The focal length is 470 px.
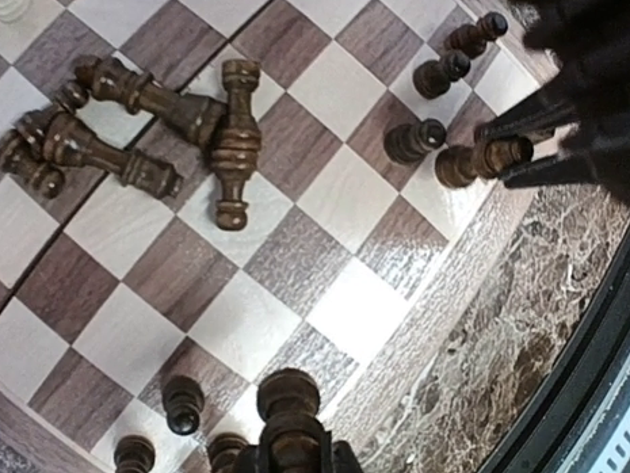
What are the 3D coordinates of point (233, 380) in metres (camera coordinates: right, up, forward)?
(-0.029, -0.053, 0.163)

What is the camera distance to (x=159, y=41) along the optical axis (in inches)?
6.12

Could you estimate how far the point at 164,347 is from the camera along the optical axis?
15.6cm

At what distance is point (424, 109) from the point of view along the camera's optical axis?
0.184 metres

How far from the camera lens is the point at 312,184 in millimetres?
171

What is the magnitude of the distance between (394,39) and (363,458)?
18.8cm

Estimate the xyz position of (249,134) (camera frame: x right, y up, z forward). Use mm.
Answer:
(-21, 33, 150)

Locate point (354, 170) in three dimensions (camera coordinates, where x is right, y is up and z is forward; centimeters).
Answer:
(1.5, 2.5, 17.6)

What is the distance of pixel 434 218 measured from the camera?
0.185 meters

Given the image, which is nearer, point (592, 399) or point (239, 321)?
point (239, 321)

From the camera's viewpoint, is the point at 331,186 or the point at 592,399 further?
the point at 592,399

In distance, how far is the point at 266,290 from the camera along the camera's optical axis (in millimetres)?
166

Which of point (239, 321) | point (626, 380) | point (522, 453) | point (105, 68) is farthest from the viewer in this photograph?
point (626, 380)

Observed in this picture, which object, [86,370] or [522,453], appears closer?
[86,370]

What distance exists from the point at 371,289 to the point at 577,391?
0.167 m

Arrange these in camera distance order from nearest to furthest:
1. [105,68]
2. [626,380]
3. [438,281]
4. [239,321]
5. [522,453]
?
[105,68], [239,321], [438,281], [522,453], [626,380]

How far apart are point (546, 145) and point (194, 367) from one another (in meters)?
0.183

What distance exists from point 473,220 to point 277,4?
0.393ft

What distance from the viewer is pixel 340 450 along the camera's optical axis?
0.284 feet

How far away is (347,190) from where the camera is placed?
175 mm

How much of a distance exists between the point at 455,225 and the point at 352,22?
0.094 m

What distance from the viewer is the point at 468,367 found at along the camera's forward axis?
21.8cm

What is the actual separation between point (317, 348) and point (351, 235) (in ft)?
0.146
